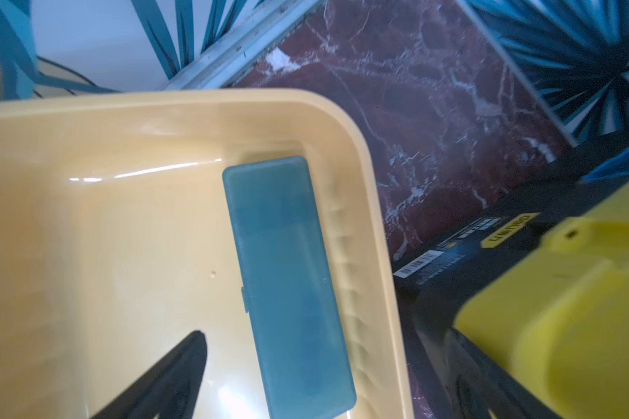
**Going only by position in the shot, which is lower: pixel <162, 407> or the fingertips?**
pixel <162, 407>

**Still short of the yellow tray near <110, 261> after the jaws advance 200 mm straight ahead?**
nope

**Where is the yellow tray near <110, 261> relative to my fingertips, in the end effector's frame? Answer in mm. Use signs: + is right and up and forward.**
(-164, -34, 84)

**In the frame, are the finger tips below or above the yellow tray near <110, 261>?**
below

